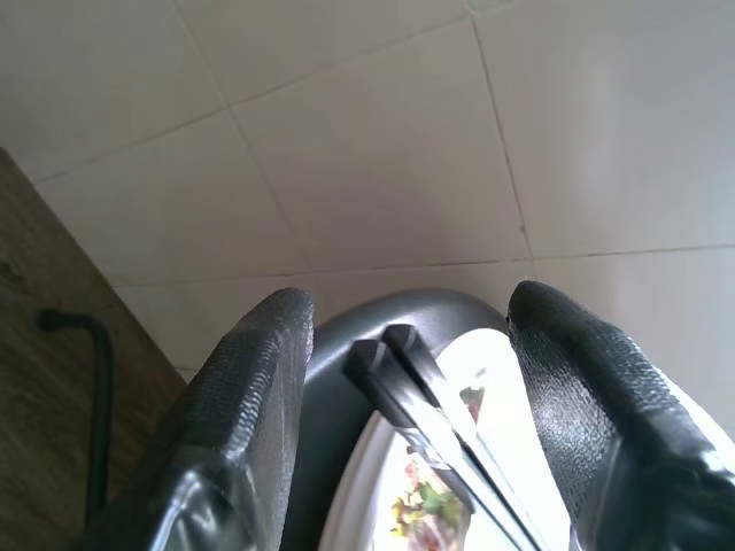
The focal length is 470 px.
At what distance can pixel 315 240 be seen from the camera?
0.495 meters

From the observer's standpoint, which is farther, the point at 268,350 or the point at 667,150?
the point at 667,150

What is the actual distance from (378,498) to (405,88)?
0.285 m

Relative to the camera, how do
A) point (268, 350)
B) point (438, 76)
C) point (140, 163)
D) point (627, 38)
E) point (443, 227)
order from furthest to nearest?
point (140, 163) > point (443, 227) > point (438, 76) > point (627, 38) > point (268, 350)

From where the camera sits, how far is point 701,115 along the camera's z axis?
0.275 m

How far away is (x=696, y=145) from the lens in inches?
11.23

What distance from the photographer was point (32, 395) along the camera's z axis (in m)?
0.626

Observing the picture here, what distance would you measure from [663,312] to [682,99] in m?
0.170

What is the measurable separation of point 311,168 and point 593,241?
0.817 ft

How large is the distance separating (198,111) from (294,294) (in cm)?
41.5

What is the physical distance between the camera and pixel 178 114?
18.30 inches

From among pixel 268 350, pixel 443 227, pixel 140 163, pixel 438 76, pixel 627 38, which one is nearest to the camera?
pixel 268 350

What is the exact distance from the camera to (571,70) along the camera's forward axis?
0.290 metres

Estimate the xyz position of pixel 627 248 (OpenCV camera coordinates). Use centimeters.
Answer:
(19.4, -1.7, 34.6)

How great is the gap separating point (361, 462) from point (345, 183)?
303mm

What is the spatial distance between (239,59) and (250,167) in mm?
106

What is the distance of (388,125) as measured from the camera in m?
0.371

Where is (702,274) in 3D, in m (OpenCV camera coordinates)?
(0.241, 0.003, 0.334)

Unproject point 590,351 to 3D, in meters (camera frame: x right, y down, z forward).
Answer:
(0.034, 0.012, 0.070)

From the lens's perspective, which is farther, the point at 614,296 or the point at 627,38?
the point at 614,296

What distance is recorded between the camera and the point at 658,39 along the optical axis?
0.857 ft

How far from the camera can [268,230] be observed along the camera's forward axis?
518 mm

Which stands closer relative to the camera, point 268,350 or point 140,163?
point 268,350
